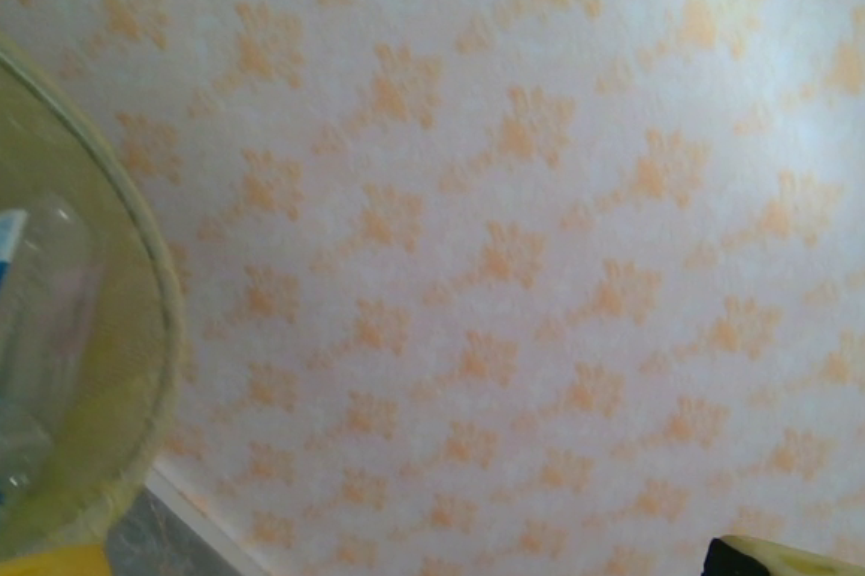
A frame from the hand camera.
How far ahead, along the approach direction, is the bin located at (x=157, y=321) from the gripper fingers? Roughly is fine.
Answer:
20 centimetres
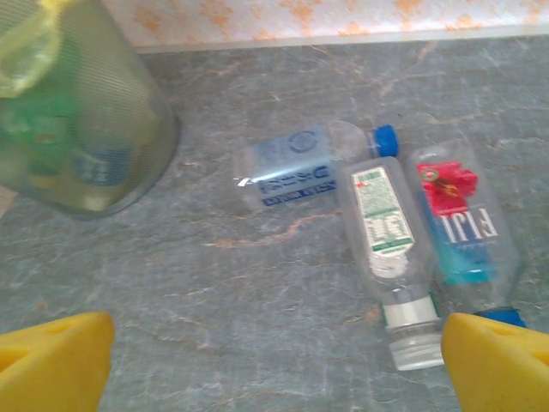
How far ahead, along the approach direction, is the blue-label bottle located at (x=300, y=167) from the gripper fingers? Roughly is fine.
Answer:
22 centimetres
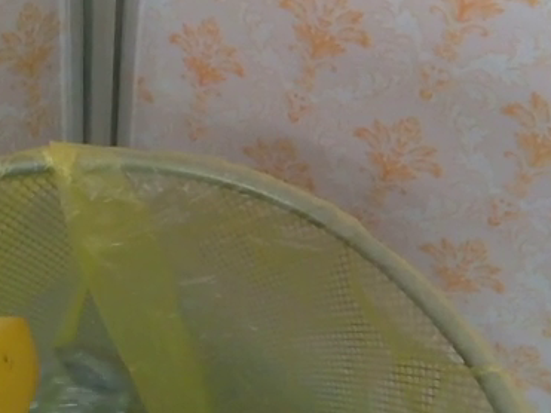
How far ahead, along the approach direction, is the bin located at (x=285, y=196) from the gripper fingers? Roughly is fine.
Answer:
13 centimetres
